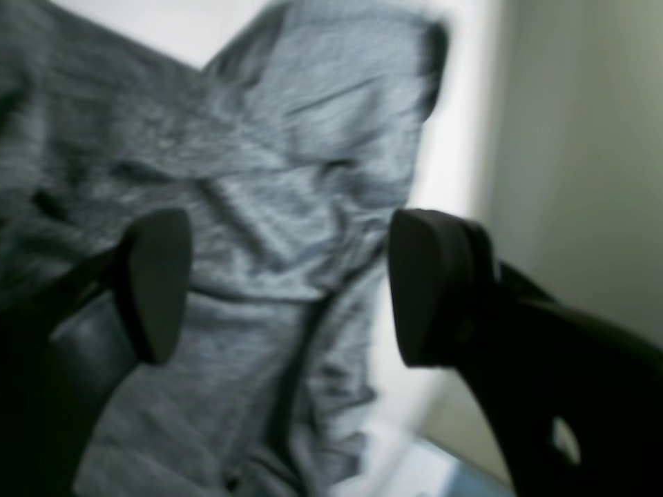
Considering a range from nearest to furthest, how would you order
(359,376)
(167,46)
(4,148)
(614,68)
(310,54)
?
(4,148), (167,46), (310,54), (359,376), (614,68)

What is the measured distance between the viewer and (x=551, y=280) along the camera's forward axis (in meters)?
0.73

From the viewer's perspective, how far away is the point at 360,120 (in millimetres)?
277

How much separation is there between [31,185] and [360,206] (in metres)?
0.22

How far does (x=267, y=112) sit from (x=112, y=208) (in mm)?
100

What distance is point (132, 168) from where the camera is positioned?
0.487 ft

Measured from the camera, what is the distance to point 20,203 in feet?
0.39

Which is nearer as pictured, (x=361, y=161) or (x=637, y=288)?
(x=361, y=161)

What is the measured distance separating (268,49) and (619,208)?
621 mm

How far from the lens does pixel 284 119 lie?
0.711 ft

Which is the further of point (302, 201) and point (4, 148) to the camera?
point (302, 201)

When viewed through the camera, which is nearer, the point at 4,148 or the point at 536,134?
the point at 4,148

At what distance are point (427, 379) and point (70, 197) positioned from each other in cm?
54.5

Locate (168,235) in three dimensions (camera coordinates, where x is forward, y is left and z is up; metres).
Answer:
(0.088, 0.040, 0.003)

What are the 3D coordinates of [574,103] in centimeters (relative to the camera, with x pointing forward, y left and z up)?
(56.4, -34.2, 20.5)

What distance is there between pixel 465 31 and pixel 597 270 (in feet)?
1.58

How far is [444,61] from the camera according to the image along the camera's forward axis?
375 mm

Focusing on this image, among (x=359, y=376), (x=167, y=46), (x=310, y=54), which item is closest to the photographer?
(x=167, y=46)

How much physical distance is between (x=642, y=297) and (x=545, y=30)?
0.45 meters

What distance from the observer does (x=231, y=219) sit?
194 millimetres

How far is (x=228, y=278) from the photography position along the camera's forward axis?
201 millimetres

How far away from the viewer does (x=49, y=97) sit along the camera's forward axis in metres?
0.12

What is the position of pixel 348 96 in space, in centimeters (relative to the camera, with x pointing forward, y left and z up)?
(26.2, -1.1, 10.5)
